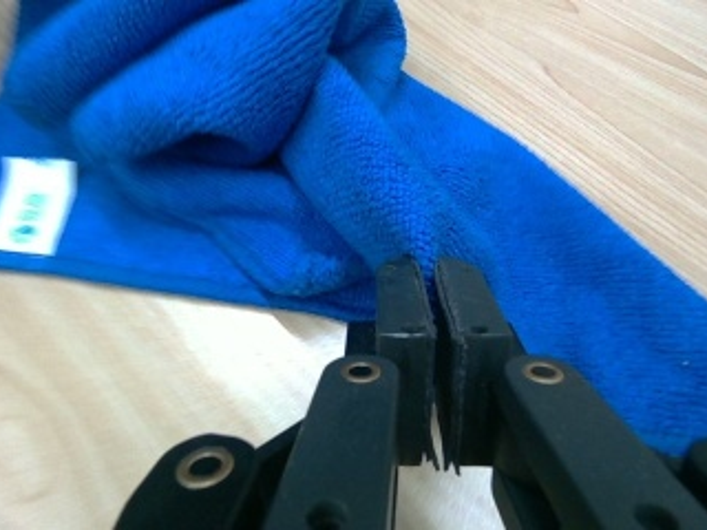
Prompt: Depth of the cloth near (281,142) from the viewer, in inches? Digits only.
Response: 5.7

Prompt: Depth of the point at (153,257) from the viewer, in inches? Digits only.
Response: 6.2

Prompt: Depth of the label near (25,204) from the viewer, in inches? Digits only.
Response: 6.7

